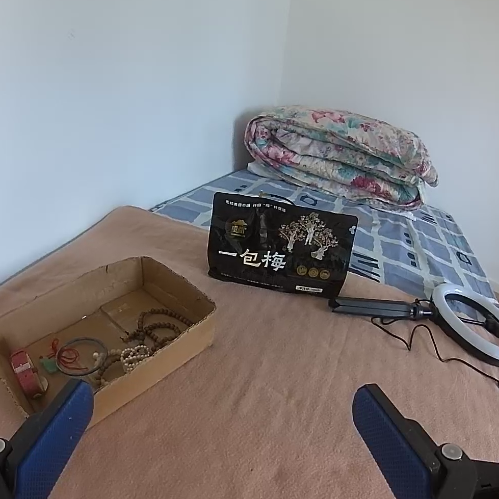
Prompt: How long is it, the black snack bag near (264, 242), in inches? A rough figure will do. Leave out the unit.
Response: 9

